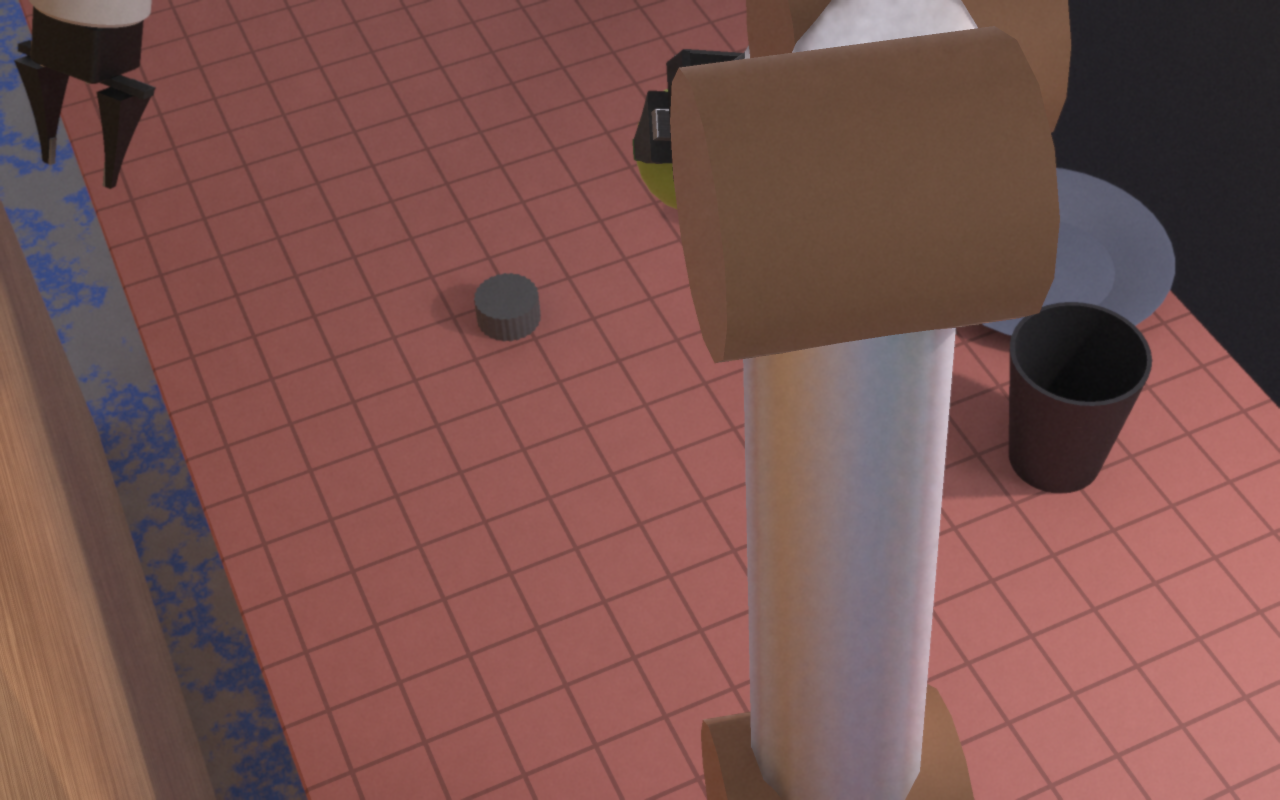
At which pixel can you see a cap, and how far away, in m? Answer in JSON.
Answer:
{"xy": [507, 307], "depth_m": 1.207}

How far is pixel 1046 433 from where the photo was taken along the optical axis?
1066 mm

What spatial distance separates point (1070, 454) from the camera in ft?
3.531

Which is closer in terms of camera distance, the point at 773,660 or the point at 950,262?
the point at 950,262

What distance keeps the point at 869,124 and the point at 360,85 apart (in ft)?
3.072

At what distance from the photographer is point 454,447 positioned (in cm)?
115.6

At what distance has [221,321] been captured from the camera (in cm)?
123.7

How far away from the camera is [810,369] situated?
0.586 metres

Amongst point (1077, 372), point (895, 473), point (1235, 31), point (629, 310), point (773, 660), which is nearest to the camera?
point (895, 473)

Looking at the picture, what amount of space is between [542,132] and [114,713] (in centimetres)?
58.5

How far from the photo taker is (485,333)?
122.0 cm

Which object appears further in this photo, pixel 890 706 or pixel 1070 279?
pixel 1070 279

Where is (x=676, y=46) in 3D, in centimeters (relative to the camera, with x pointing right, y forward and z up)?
(3.0, 142.7, 29.3)

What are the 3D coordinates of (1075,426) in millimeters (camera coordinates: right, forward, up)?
(265, 1050, -16)

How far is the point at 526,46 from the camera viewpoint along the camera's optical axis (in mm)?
1433

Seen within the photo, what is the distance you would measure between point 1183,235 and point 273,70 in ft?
2.811

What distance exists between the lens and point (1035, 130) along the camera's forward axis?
53.7 cm

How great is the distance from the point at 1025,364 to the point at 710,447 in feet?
0.696
